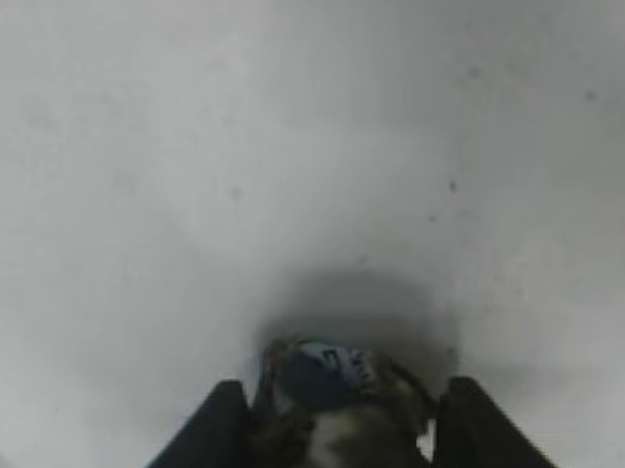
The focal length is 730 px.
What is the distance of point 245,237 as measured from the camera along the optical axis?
11.2 centimetres

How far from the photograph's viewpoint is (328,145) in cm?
10.4

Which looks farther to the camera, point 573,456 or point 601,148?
point 573,456

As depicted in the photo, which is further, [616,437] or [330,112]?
[616,437]

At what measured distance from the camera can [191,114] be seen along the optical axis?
103 mm

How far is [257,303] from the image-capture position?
4.60 inches

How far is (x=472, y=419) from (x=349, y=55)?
0.052 m

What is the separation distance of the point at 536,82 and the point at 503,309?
1.43 inches

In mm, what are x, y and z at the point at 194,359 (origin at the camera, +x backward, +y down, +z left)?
(-123, 21, 20)

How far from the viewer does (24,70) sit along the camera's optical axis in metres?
0.102

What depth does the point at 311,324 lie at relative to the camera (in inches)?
4.67

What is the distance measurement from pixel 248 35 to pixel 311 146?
1.7 cm

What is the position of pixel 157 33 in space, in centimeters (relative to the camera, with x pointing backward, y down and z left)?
(-9.8, -2.6, 2.0)

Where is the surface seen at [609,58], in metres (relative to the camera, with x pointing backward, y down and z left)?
(-0.096, -0.023, -0.039)

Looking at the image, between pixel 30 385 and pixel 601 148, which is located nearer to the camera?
pixel 601 148

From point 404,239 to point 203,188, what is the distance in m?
0.031

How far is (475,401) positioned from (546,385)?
0.022 meters

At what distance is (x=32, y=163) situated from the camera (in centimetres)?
10.8

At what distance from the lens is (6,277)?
11.8 centimetres

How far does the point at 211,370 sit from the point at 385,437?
0.033 meters

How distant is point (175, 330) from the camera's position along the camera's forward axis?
0.395 ft
